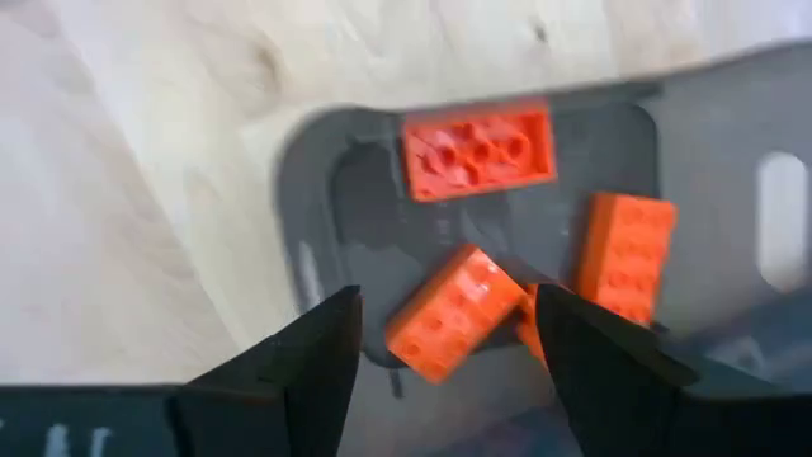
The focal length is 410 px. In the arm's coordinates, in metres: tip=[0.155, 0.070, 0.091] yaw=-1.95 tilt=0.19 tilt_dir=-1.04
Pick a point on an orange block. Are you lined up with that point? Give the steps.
Orange block: at (461, 305)
Spot straight below the gripper: (405, 228)
Gap right in the picture ≈ 0.023 m
Gap up in the picture ≈ -0.032 m
Picture right, in the arm's axes = (cos(yaw), sin(yaw)) = (cos(-1.95), sin(-1.95)) = (-0.370, -0.929)
Picture up, in the arm's axes = (-sin(yaw), cos(yaw)) = (0.929, -0.370)
Move = gap right * picture right + gap up * picture up = 0.023 * (-0.370, -0.929) + (-0.032) * (0.929, -0.370) = (-0.038, -0.010) m
Target = tip + move = (0.155, 0.070) + (-0.038, -0.010) = (0.117, 0.060) m
Distance to move = sqrt((-0.038)^2 + (-0.010)^2) = 0.039 m
Lined up (within 0.02 m)? 0.039 >= 0.02, so no
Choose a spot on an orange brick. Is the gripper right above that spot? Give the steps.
Orange brick: at (632, 221)
Spot straight below the gripper: (405, 228)
Gap right in the picture ≈ 0.105 m
Gap up in the picture ≈ 0.005 m
Picture right, in the arm's axes = (cos(yaw), sin(yaw)) = (cos(-1.95), sin(-1.95)) = (-0.370, -0.929)
Picture up, in the arm's axes = (-sin(yaw), cos(yaw)) = (0.929, -0.370)
Move = gap right * picture right + gap up * picture up = 0.105 * (-0.370, -0.929) + 0.005 * (0.929, -0.370) = (-0.034, -0.099) m
Target = tip + move = (0.155, 0.070) + (-0.034, -0.099) = (0.121, -0.029) m
Distance to move = sqrt((-0.034)^2 + (-0.099)^2) = 0.105 m
Lined up (within 0.02 m)? 0.105 >= 0.02, so no
